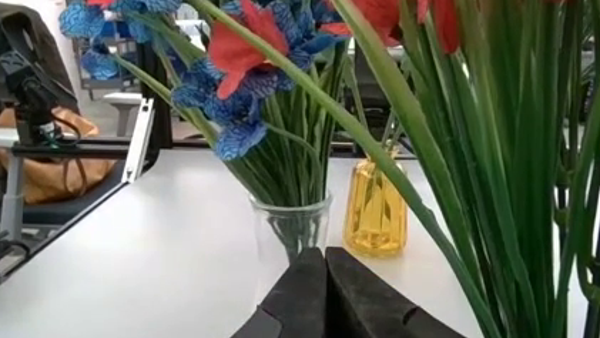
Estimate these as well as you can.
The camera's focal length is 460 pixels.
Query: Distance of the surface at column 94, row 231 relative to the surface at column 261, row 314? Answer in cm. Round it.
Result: Approximately 51cm.
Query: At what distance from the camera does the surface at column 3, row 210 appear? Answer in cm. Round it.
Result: Around 128cm.
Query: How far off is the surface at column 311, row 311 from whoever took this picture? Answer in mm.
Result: Roughly 72mm.
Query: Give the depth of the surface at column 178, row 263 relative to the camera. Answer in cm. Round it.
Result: Estimated at 46cm.
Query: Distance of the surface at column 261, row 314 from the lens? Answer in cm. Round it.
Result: About 7cm from the camera.
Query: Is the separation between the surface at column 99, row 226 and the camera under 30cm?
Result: no
